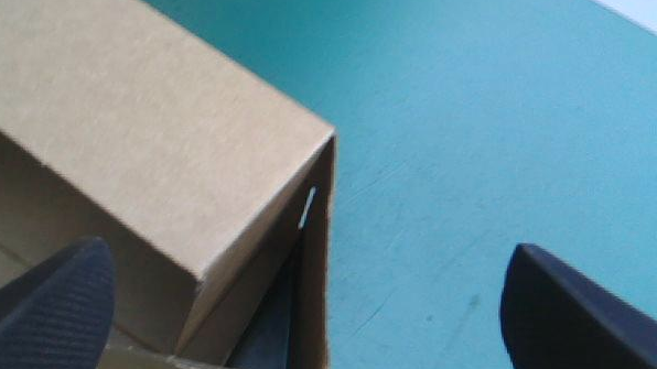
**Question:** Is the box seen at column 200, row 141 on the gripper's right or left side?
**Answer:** Should be left.

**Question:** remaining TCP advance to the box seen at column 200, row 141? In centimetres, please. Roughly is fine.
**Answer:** 13 centimetres from the fingertips.

